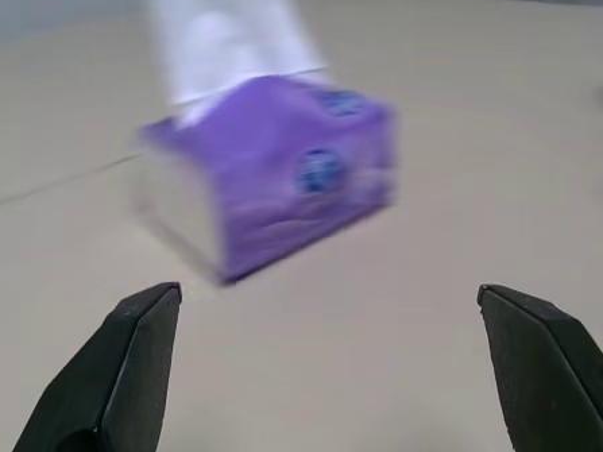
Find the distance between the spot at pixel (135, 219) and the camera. about 32.2 cm
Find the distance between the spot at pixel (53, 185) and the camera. about 36.8 cm
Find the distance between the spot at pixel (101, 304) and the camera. about 25.5 cm
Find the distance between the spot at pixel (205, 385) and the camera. about 20.9 cm
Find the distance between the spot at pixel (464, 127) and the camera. about 41.0 cm
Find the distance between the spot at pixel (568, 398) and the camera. about 8.5 cm
